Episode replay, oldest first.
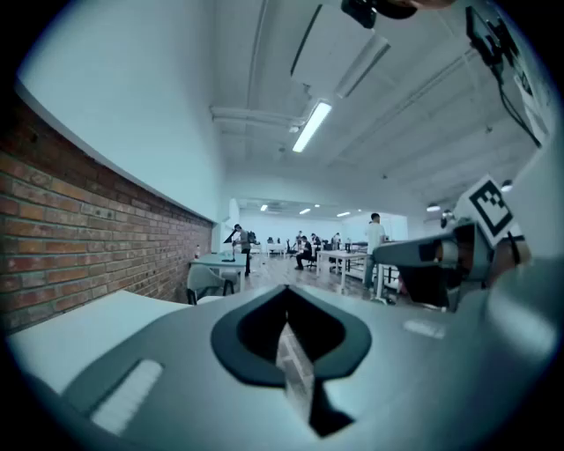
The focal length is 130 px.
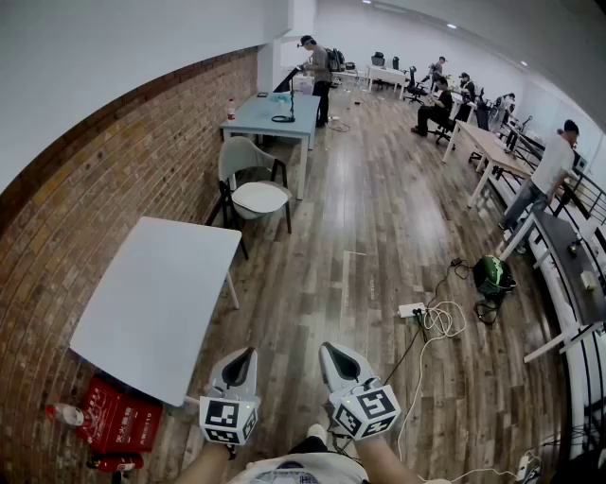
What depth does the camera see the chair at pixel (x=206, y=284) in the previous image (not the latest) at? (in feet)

approximately 4.5ft

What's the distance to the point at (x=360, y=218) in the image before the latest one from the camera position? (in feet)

approximately 16.3ft

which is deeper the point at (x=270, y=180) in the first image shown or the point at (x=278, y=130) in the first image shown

the point at (x=270, y=180) in the first image shown

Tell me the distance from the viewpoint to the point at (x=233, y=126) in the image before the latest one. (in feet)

approximately 6.8ft

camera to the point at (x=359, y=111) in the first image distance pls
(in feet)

approximately 5.9ft

